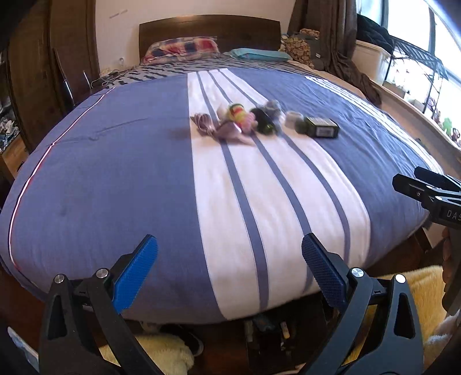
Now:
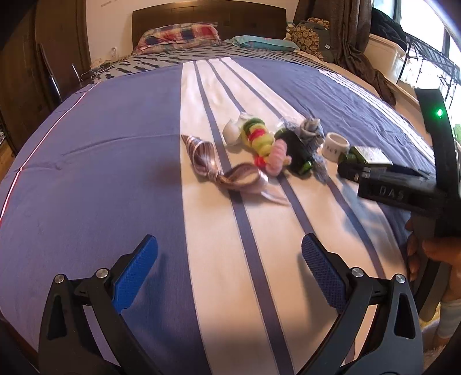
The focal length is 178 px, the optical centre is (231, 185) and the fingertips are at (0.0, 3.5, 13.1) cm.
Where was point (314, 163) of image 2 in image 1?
[274, 126]
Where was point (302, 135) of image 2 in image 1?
[266, 110]
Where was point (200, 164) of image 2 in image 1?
[203, 127]
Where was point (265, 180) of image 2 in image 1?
[239, 130]
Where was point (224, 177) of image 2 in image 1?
[216, 130]
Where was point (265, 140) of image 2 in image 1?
[242, 114]
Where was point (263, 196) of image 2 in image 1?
[240, 140]
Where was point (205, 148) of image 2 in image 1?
[205, 118]
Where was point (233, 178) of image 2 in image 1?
[221, 131]
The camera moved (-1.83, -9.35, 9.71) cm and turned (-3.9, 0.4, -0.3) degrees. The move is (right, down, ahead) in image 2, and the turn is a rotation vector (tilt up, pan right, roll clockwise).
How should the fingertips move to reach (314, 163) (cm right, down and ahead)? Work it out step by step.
In image 1: (274, 126)
Lens distortion: too large to triangulate
Estimated depth ≈ 16.9 cm
Right of the camera ≈ 8.6 cm
Down from the camera ≈ -2.3 cm
From the fingertips = (right, down, depth) - fingertips = (8.6, -2.3, 16.9) - (0.0, 3.5, 13.1) = (8.6, -5.8, 3.8) cm
Between the fingers? no
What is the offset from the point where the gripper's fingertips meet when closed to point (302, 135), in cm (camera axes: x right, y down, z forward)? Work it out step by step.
In image 1: (266, 110)
Lens distortion: too large to triangulate
Estimated depth ≈ 17.8 cm
Right of the camera ≈ 7.8 cm
Down from the camera ≈ -5.5 cm
From the fingertips = (right, down, depth) - fingertips = (7.8, -5.5, 17.8) - (0.0, 3.5, 13.1) = (7.8, -9.0, 4.7) cm
Between the fingers? no
